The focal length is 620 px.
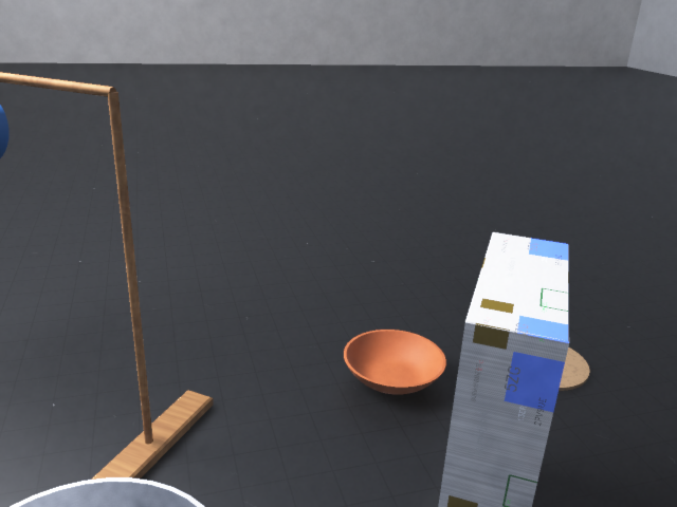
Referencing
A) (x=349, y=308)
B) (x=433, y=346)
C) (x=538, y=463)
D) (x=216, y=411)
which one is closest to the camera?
(x=538, y=463)

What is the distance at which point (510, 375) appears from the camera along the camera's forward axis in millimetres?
363

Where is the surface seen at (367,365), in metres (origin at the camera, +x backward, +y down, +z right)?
(-0.694, 0.127, 0.033)

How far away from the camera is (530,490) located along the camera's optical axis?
1.277 feet

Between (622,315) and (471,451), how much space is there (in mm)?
540

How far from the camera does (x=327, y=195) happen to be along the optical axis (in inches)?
48.93

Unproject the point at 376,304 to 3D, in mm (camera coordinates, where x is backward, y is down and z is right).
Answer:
(-836, 69, 51)

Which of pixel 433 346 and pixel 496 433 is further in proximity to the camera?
pixel 433 346

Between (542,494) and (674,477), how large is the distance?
0.431 feet

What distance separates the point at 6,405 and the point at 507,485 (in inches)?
19.27

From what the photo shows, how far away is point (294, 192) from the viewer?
4.108 feet

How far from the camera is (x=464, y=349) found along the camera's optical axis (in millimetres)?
366

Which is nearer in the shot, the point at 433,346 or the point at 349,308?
the point at 433,346

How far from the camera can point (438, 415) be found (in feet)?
2.060

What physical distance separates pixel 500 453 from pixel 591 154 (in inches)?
56.65

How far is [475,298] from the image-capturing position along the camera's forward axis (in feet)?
1.267

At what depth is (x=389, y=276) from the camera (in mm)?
919
